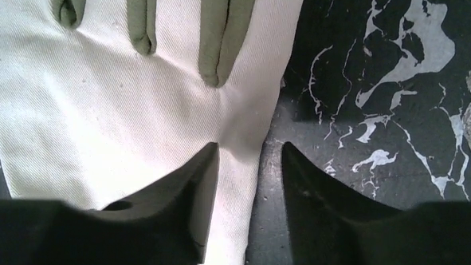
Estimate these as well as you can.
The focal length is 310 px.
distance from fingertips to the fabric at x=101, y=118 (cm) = 7
